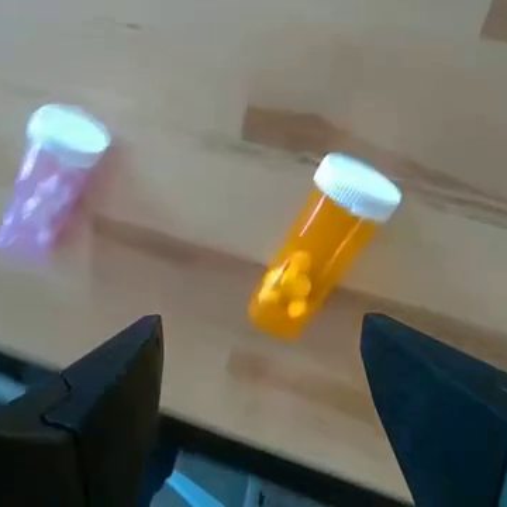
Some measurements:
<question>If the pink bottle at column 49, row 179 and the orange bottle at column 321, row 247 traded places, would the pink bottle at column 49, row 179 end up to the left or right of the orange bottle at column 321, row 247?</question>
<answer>Right</answer>
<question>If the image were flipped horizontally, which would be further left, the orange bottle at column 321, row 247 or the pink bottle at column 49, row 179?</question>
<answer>The orange bottle</answer>
